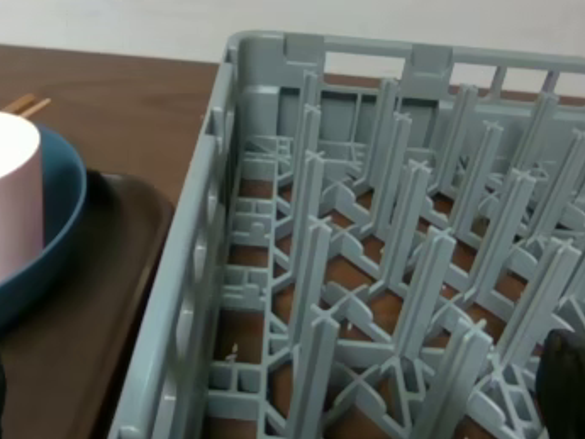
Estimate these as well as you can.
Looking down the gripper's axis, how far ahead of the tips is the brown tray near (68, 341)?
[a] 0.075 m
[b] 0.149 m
b

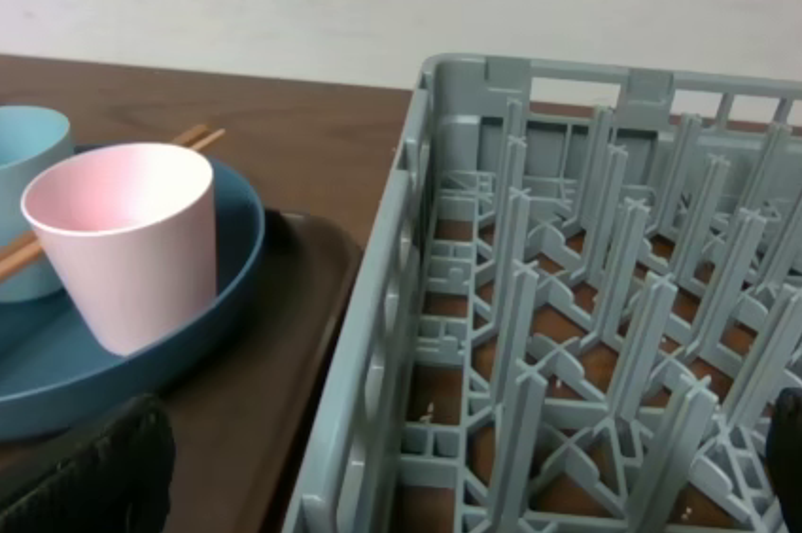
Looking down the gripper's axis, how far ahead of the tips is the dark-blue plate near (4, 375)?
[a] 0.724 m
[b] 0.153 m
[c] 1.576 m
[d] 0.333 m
b

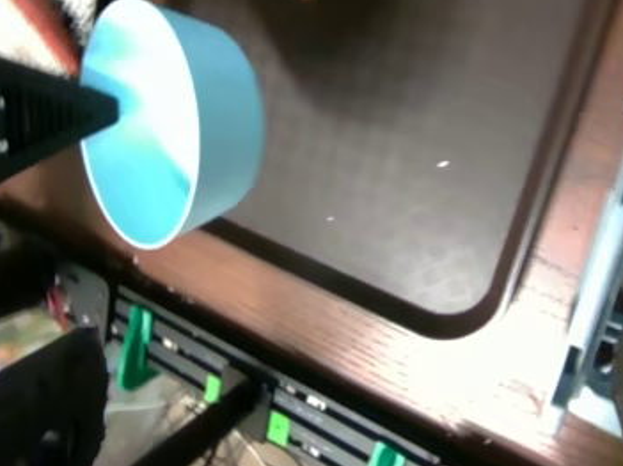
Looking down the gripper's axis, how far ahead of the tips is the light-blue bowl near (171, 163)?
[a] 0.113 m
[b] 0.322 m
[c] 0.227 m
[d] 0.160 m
c

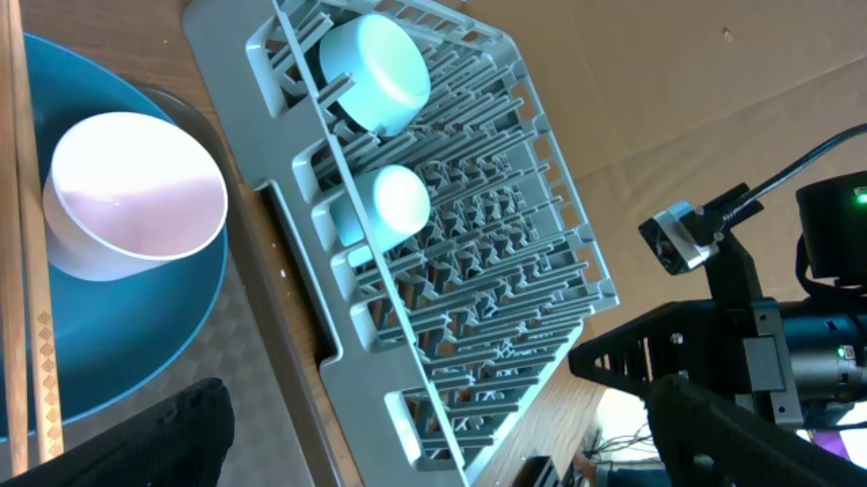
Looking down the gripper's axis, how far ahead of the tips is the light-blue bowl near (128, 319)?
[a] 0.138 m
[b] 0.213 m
a

